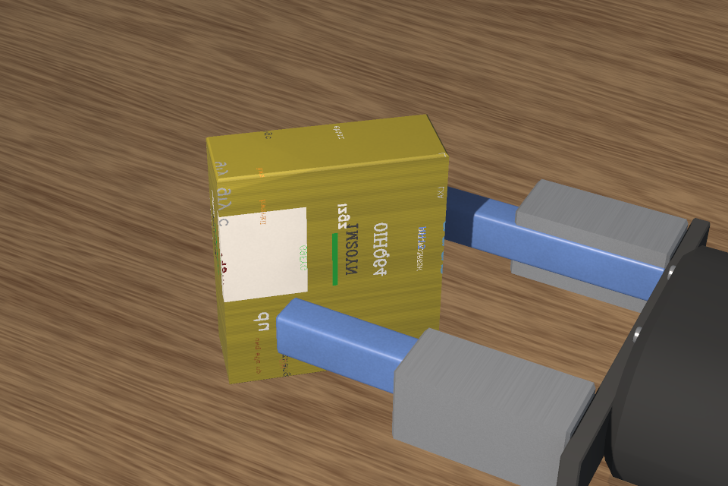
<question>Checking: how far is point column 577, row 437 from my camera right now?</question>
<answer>About 36.5 cm.</answer>
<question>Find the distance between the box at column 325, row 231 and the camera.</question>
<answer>About 43.0 cm.</answer>
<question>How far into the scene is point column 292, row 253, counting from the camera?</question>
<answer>About 43.2 cm.</answer>
